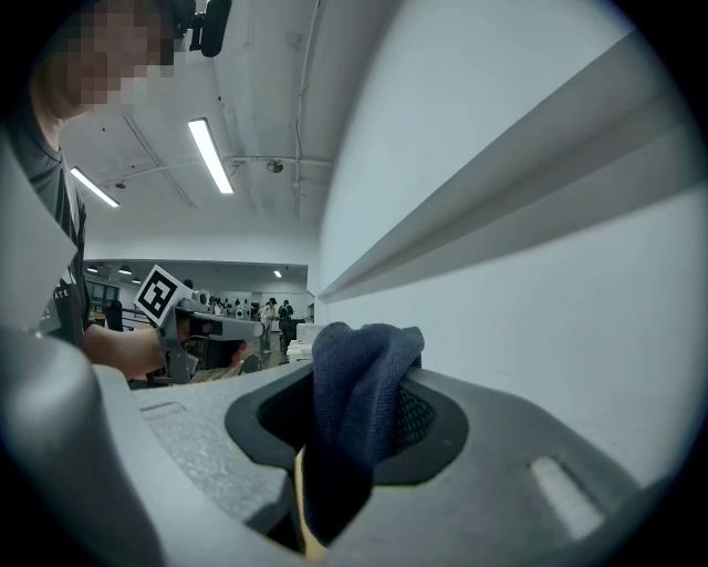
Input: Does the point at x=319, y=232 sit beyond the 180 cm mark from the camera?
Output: yes
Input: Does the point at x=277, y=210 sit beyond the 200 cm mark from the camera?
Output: yes
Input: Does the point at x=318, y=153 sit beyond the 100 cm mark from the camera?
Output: yes
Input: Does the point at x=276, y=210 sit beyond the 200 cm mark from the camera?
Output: yes
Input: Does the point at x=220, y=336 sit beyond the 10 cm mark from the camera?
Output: yes
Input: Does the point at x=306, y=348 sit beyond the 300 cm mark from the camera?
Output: no
